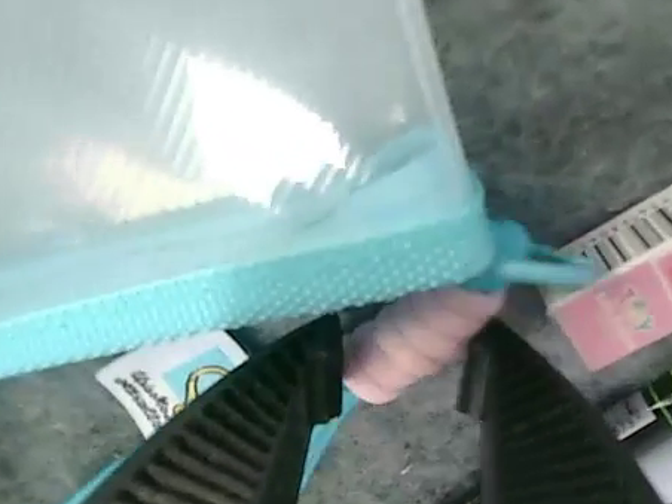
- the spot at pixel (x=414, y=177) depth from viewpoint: 11.2 centimeters
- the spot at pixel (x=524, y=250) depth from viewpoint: 10.9 centimeters
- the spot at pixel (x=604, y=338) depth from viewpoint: 10.8 centimeters
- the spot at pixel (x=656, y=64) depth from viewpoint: 10.3 centimeters
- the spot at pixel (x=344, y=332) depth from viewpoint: 13.3 centimeters
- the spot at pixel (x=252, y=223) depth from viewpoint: 12.2 centimeters
